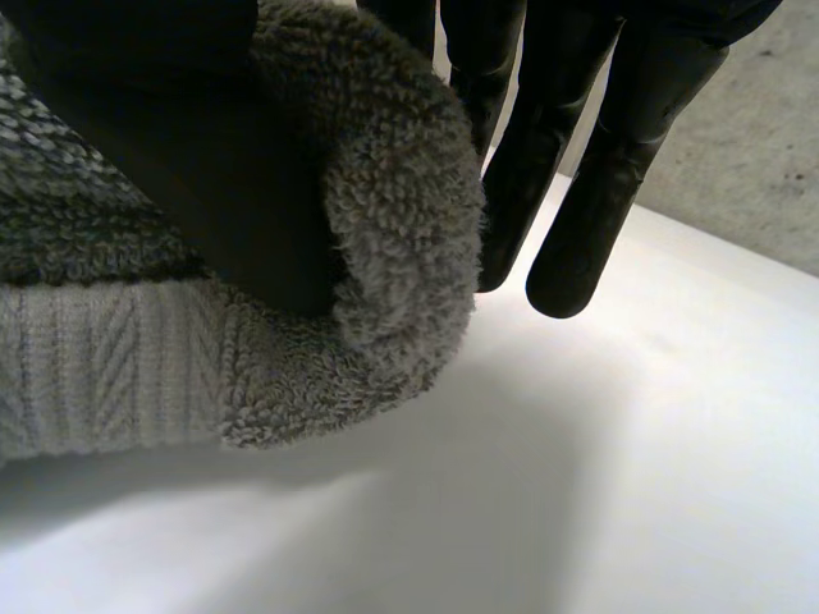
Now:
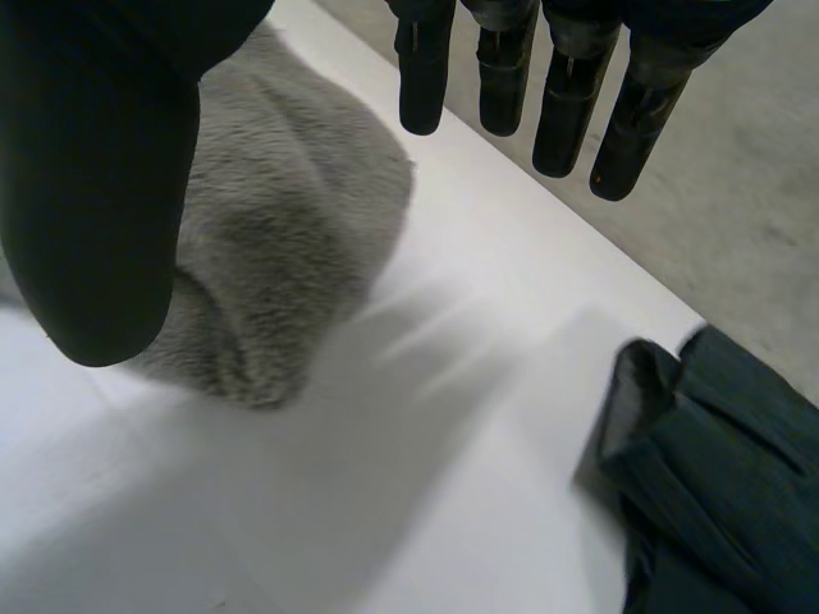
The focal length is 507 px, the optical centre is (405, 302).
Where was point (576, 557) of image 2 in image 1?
out of view
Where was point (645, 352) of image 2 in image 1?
out of view
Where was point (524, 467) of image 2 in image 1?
out of view
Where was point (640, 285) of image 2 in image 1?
out of view
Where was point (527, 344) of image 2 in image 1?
out of view
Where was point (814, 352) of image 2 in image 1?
out of view
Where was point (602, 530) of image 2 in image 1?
out of view
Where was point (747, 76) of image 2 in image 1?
out of view
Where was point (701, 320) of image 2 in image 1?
out of view
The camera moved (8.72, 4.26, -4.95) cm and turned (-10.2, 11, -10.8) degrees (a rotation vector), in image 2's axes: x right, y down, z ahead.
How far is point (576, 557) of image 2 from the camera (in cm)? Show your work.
Same point in image 1: out of view, so can't triangulate
Depth by eye ≈ 19.6 cm
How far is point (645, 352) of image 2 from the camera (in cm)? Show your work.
Same point in image 1: out of view, so can't triangulate
Depth by eye ≈ 31.6 cm
